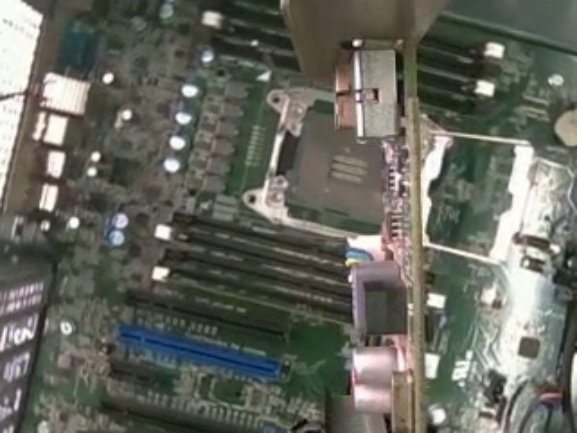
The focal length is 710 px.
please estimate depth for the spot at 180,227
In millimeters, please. 384 mm
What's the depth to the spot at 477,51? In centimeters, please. 37.5 cm
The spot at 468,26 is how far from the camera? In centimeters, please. 37.5 cm
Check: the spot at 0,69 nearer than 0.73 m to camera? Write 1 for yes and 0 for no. 1
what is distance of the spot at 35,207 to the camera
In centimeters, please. 38.0 cm
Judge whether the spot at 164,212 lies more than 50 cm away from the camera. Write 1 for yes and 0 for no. 0
